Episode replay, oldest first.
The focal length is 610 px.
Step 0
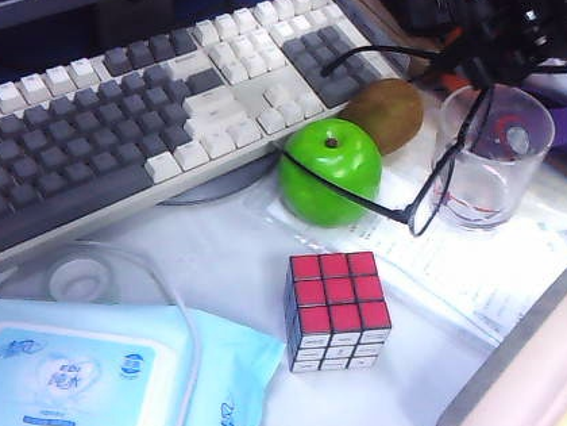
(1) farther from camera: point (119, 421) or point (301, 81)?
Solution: The more distant is point (301, 81).
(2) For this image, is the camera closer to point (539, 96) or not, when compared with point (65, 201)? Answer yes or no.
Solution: No
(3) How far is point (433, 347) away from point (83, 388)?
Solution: About 0.231 m apart.
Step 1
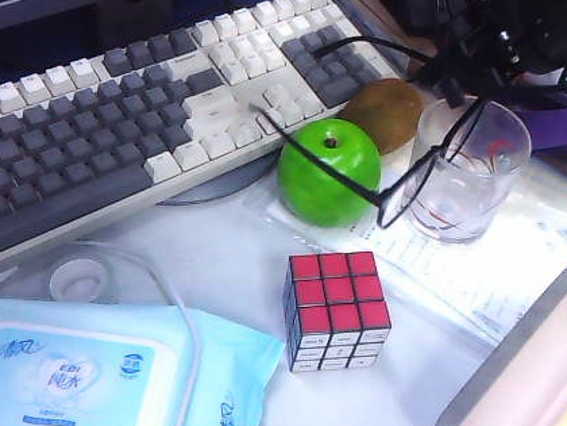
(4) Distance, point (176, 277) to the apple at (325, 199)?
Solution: They're about 0.122 m apart.
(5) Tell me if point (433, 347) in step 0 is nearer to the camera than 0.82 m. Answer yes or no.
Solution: Yes
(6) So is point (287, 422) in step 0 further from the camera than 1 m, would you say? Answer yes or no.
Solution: No
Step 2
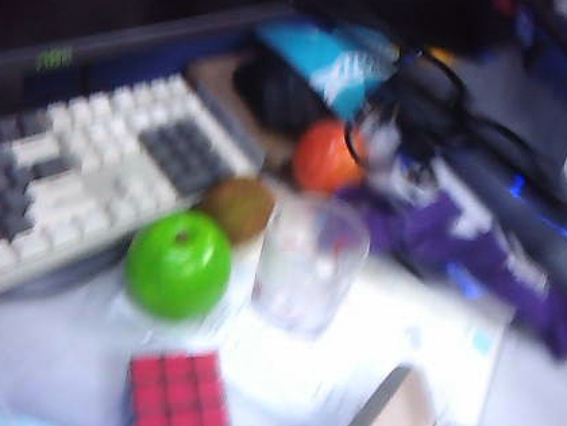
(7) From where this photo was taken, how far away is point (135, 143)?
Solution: About 0.547 m from the camera.
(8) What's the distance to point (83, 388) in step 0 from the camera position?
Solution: Maybe 0.352 m.
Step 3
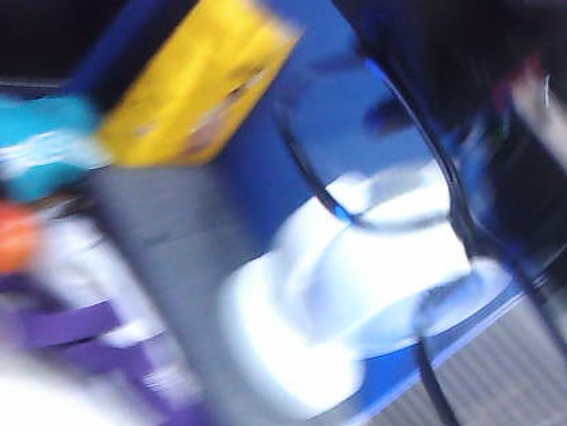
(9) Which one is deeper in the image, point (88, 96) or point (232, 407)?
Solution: Point (88, 96) is further away.
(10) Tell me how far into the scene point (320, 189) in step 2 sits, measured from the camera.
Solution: The camera is 0.590 m from point (320, 189) in step 2.
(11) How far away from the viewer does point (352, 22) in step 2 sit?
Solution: 0.269 m.
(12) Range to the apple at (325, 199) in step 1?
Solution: It's about 0.441 m away.
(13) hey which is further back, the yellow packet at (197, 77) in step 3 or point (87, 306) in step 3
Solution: The yellow packet at (197, 77) in step 3, by depth.
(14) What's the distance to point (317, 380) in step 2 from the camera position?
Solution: Estimated at 0.481 m.
